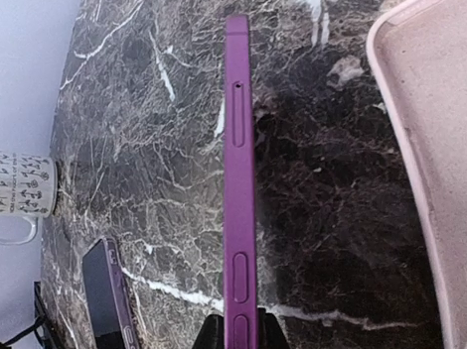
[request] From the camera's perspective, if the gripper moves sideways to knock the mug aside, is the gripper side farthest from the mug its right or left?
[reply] Right.
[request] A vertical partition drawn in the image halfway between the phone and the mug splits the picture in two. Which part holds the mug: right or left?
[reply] Left.
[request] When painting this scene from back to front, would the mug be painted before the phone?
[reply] Yes.
